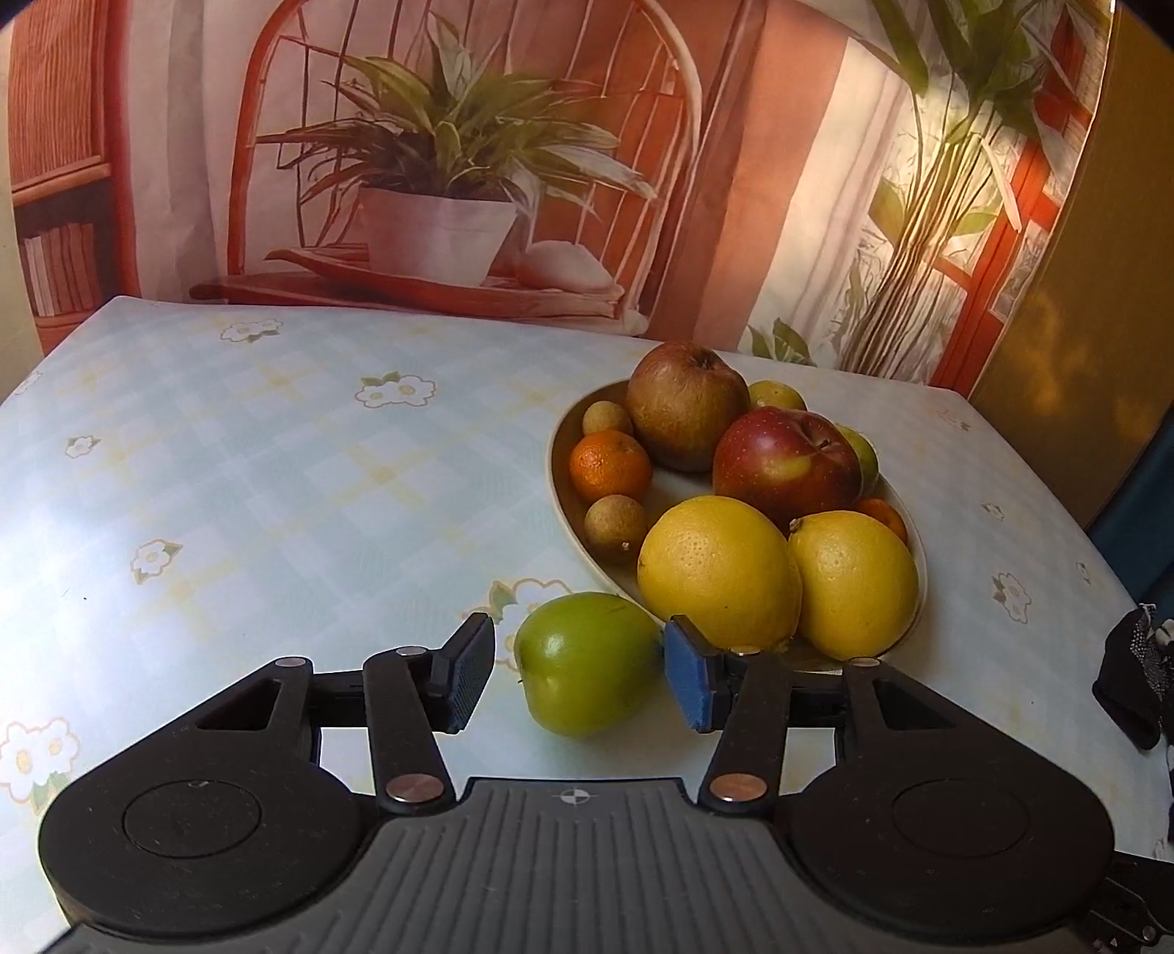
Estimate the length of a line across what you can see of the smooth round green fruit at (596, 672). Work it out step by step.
Physical size: about 3.9 cm
Edges: (565, 595), (617, 723)
Size in the image = sqrt((617 - 565)^2 + (723 - 595)^2) = 138 px
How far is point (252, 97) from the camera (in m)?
0.313
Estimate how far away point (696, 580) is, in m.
0.176
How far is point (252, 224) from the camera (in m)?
0.400
